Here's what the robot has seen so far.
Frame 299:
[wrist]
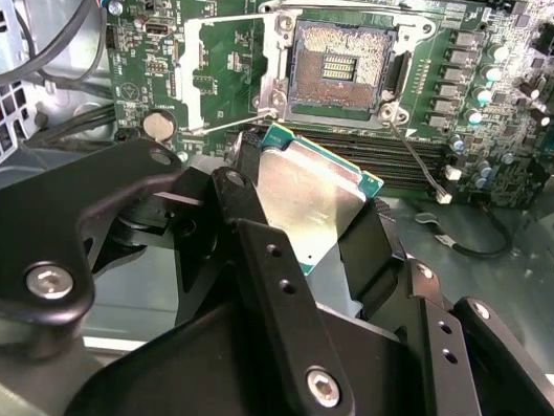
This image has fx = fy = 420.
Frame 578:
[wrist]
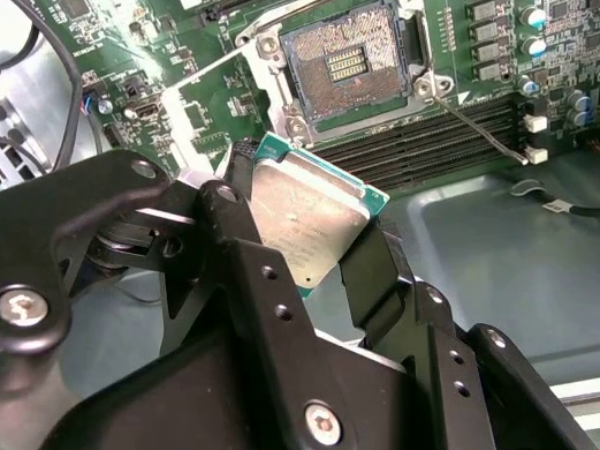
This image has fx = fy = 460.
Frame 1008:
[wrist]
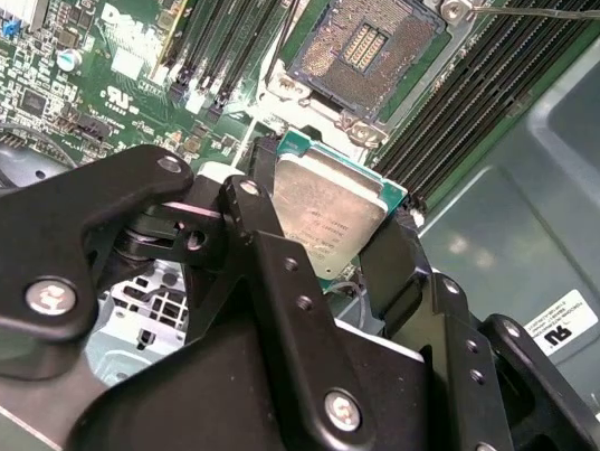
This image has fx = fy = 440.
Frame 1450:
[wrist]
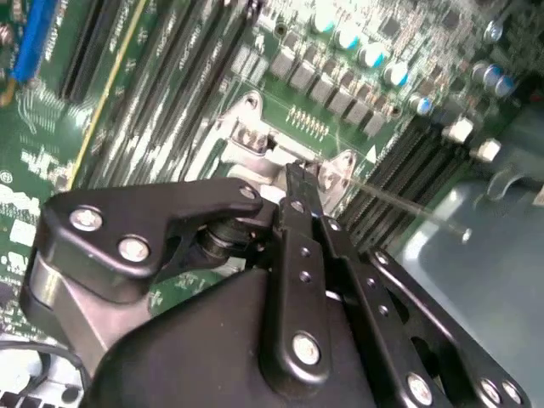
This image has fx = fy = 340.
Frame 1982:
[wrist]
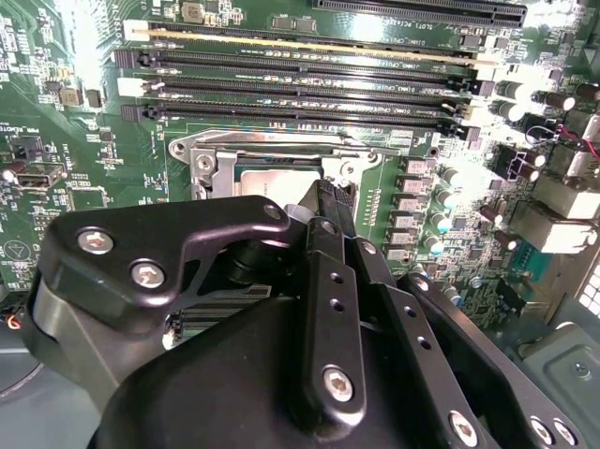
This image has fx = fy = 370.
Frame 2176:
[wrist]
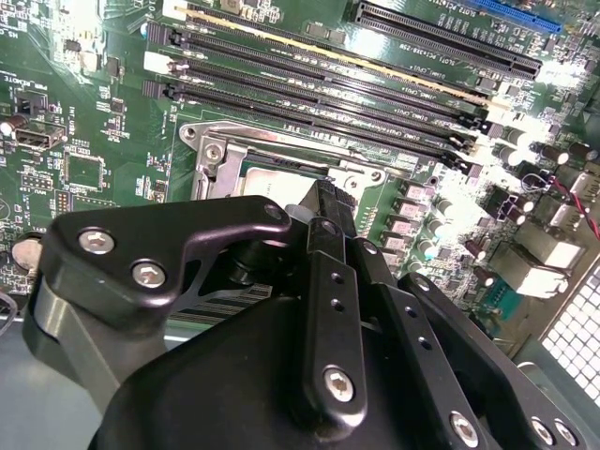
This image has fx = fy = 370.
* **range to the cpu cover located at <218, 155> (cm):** 17.2
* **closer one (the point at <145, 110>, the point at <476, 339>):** point at <476, 339>
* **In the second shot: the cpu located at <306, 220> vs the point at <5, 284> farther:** cpu located at <306, 220>
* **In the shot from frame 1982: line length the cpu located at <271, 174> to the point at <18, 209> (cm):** 12.5
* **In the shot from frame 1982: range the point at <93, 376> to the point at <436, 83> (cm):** 17.2
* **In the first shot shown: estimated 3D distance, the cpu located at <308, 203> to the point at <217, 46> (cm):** 14.8
